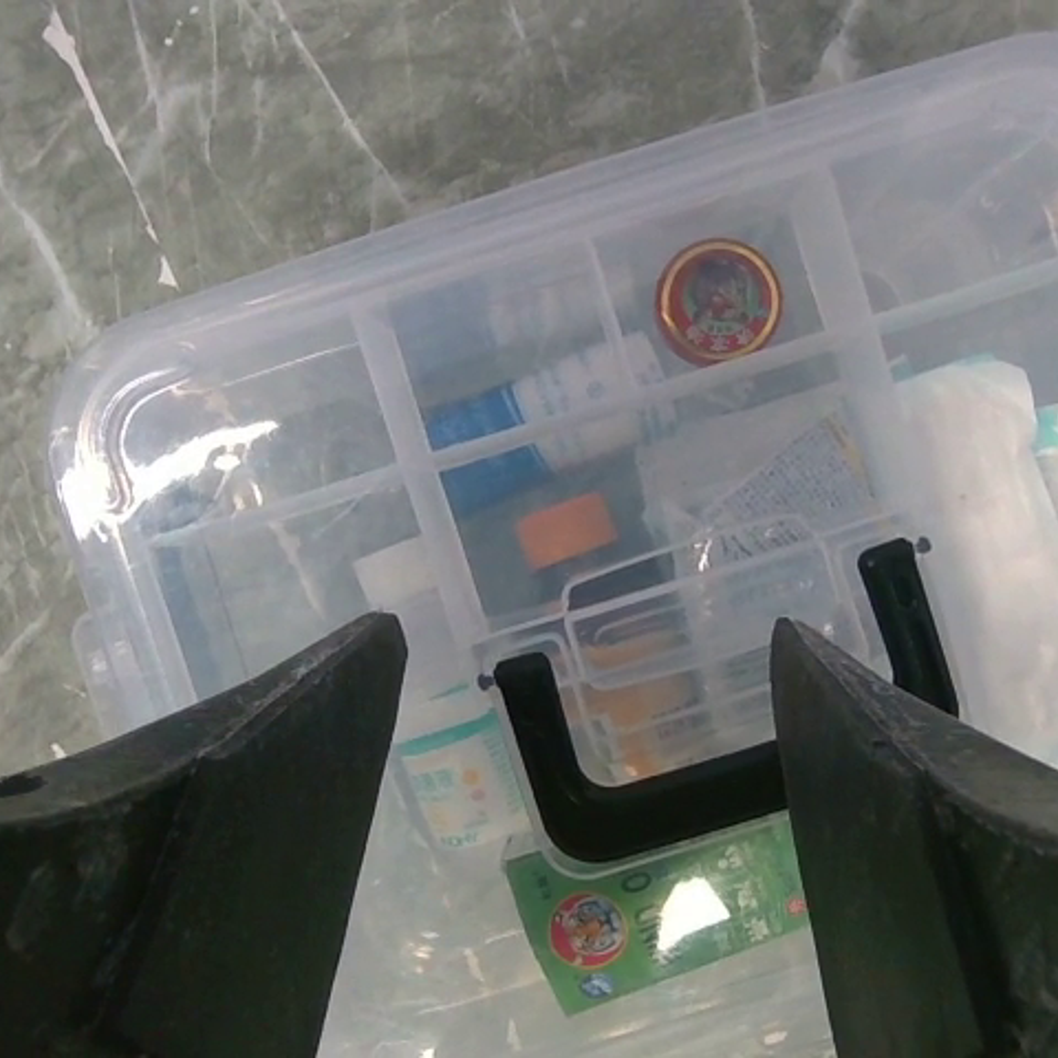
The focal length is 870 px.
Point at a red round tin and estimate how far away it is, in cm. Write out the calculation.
Location: (719, 303)
Endpoints: (657, 318), (777, 281)
Size in the image = sqrt((777 - 657)^2 + (318 - 281)^2) = 126 px
True size: about 2.4 cm
Depth = focal length * true size / size in the image = 870 * 2.4 / 126 = 16.6 cm
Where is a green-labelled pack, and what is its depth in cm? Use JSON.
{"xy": [675, 904], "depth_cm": 16.3}
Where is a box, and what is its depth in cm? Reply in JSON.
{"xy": [247, 439], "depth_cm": 15.7}
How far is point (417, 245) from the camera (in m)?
0.158
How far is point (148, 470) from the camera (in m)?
0.155
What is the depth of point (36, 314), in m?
0.281
